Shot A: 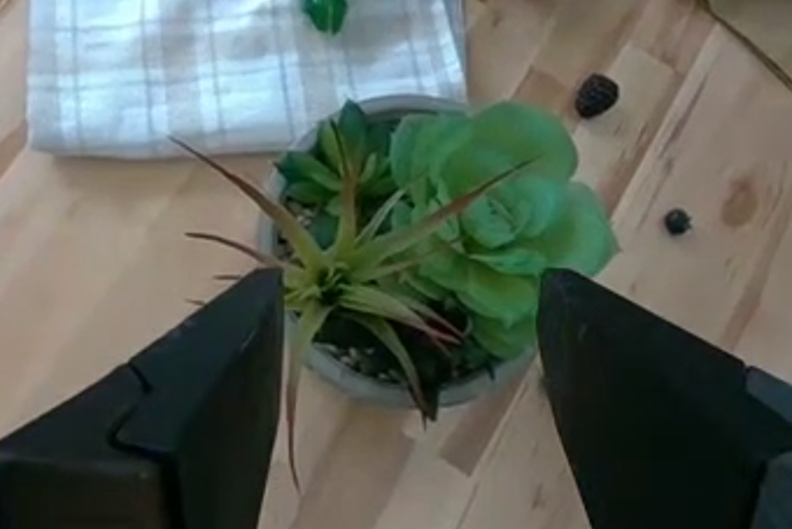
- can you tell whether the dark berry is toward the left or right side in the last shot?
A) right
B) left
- A
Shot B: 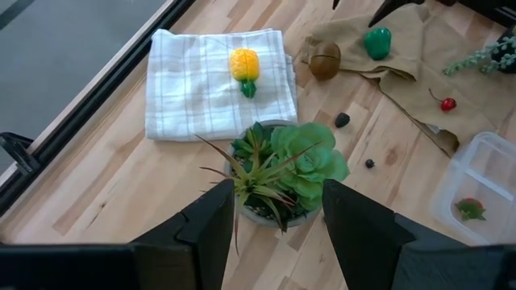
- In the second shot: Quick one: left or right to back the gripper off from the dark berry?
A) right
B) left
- B
